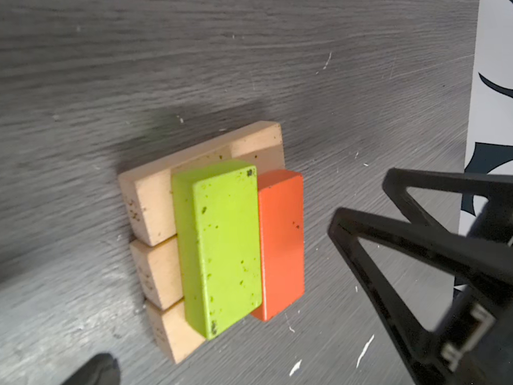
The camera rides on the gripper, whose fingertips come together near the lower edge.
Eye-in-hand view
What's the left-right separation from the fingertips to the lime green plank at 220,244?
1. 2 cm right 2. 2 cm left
2
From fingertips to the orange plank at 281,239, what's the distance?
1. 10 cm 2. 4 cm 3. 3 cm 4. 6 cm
4
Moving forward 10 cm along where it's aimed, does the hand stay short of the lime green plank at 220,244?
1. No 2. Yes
1
